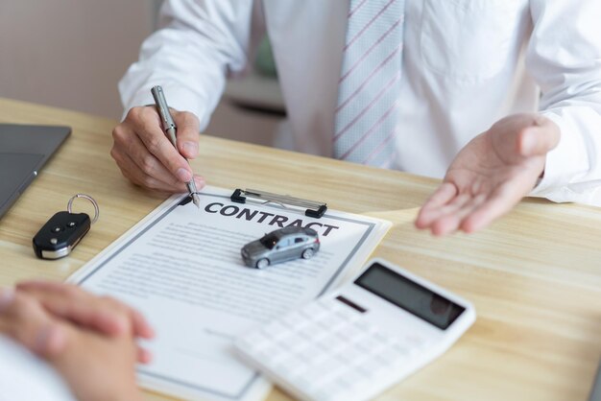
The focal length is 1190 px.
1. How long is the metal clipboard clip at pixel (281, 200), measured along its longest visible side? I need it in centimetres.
10.0cm
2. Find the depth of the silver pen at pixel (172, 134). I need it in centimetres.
130.5cm
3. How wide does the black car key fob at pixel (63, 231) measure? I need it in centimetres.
3.8cm
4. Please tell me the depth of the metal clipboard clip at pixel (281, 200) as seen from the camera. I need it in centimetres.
125.8cm
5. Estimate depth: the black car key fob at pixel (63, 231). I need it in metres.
1.180m
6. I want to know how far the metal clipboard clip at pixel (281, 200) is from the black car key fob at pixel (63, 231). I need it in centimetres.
23.1cm
